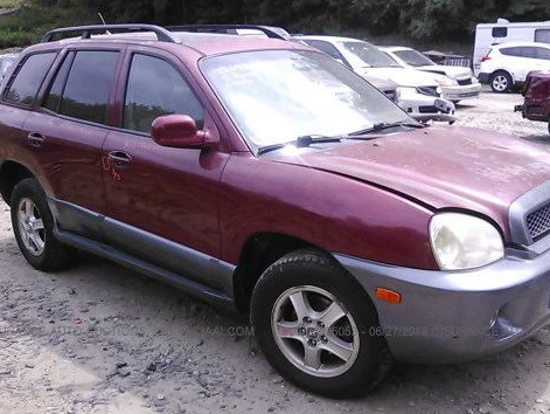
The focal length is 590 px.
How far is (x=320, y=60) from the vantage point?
4160 millimetres

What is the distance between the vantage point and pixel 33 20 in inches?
1569

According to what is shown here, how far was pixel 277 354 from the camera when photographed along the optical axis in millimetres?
3143

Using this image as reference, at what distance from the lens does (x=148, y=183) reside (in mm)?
3598

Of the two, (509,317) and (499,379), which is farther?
(499,379)

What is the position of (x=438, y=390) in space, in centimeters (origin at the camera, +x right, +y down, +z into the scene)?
(85, 95, 311)

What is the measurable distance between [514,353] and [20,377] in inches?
111

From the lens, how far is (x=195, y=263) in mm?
3415

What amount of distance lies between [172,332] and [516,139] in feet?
8.42

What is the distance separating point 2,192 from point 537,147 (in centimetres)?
432

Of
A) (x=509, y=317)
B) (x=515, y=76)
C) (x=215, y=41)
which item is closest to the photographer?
(x=509, y=317)

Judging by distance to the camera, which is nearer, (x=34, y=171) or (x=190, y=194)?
(x=190, y=194)

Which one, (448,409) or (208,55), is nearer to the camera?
(448,409)

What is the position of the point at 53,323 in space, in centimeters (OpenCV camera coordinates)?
(-150, 78, 400)

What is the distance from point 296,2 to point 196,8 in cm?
804

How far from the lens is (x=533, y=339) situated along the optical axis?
3551 millimetres

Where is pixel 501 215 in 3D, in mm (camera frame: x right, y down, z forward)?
(1044, 40, 2727)

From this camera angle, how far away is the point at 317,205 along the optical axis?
282 centimetres

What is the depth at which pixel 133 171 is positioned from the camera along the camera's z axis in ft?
12.1

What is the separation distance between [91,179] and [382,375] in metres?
2.35

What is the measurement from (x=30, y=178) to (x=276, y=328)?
2736 millimetres

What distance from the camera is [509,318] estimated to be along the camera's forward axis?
105 inches

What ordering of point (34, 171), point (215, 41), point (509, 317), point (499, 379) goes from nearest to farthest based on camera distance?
1. point (509, 317)
2. point (499, 379)
3. point (215, 41)
4. point (34, 171)
